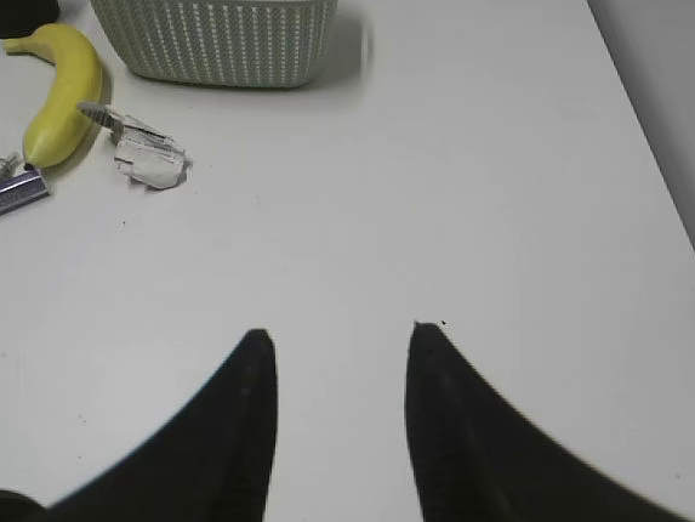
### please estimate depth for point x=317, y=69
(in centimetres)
That's 51.1 centimetres.

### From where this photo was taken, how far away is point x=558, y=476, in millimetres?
Its depth is about 71 millimetres.

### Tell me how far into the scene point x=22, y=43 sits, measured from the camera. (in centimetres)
Roughly 52.9 centimetres from the viewpoint.

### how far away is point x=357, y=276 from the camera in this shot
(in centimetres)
Close to 40.0 centimetres.

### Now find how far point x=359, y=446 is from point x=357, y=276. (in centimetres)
About 11.4 centimetres.

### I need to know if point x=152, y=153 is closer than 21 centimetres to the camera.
nope

